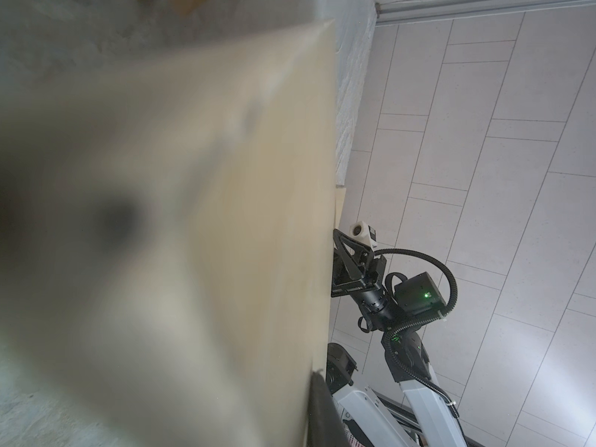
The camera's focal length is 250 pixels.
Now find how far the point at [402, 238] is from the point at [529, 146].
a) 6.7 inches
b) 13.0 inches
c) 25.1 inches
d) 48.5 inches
b) 13.0 inches
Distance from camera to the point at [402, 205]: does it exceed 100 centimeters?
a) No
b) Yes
a) No
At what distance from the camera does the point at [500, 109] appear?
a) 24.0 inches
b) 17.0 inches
a) 24.0 inches
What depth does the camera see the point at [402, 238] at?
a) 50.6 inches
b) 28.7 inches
b) 28.7 inches
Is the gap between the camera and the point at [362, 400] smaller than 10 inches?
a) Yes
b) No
b) No
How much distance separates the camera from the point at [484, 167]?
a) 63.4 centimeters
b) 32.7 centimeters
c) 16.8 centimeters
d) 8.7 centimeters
a) 63.4 centimeters
